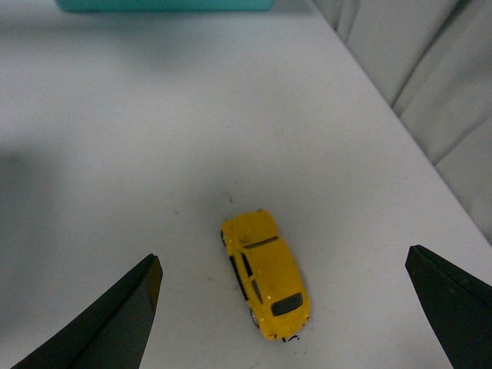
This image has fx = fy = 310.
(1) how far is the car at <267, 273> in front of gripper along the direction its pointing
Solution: 3.5 inches
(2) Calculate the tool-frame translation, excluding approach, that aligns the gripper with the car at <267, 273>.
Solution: 0.3 inches to the right, 3.8 inches down
